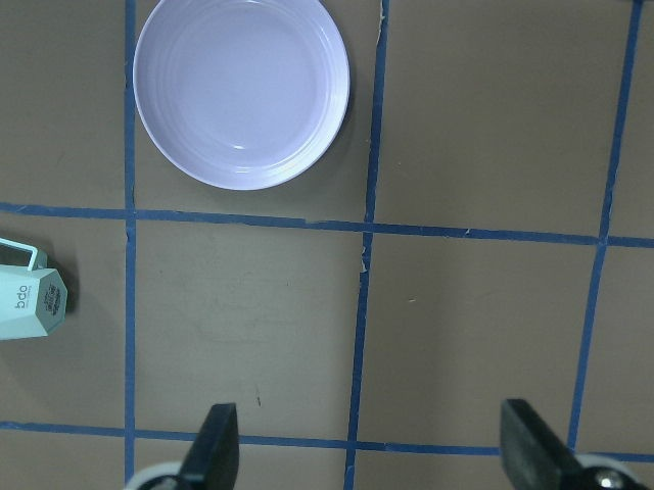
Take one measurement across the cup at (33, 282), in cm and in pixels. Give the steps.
True span ≈ 8.8 cm
Edges: (33, 246), (33, 336)
Span in the image = 336 − 246 = 90 px
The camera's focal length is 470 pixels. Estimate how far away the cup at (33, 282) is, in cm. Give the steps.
Depth = focal length × true span / span in the image = 470 × 8.8 / 90 = 46.0 cm
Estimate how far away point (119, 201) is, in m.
0.48
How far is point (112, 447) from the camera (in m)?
0.52
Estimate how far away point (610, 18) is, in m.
0.46
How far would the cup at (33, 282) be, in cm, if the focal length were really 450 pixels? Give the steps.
Depth = focal length × true span / span in the image = 450 × 8.8 / 90 = 44.0 cm
